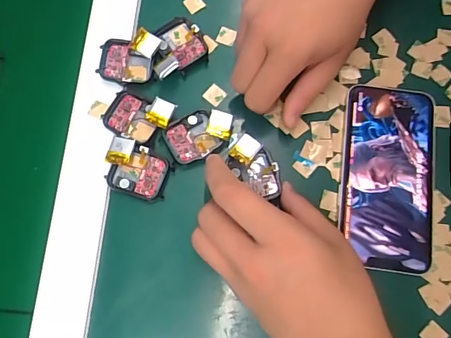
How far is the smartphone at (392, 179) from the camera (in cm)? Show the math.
Edges: (395, 89), (383, 270)
Real span across the view ≈ 14.3 cm
Apparent span = √((395 - 383)² + (270 - 89)²) = 181 px
Focal length ≈ 410 px
Depth = focal length × real span / apparent span = 410 × 14.3 / 181 = 32.4 cm
